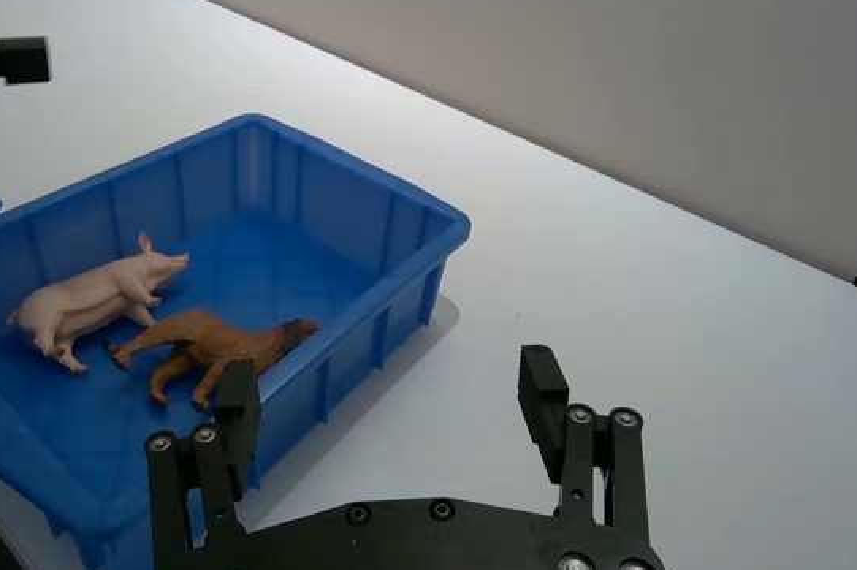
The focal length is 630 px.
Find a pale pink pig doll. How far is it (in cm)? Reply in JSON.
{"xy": [68, 309], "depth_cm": 31.9}
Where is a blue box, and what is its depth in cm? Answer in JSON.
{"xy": [295, 230], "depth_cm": 43.4}
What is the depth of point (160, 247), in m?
0.39
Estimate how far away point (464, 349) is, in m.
0.37
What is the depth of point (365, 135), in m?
0.57
